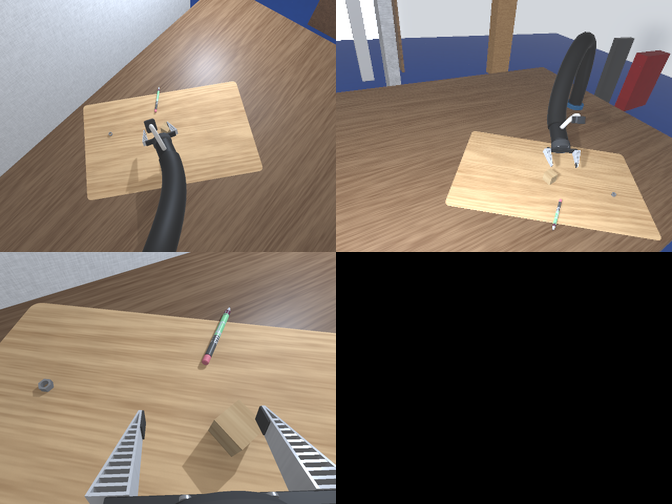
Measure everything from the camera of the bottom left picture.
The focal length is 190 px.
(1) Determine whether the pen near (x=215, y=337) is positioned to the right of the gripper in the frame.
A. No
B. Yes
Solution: B
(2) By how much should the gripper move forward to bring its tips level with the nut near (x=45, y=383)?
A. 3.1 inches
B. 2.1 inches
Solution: A
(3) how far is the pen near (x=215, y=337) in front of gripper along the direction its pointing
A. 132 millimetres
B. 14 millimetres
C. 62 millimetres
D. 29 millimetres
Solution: A
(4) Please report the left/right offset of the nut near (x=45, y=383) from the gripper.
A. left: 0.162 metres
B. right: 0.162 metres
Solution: A
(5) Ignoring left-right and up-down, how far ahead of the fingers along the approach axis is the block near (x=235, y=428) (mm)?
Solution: 9 millimetres
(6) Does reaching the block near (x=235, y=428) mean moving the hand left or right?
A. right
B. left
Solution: A
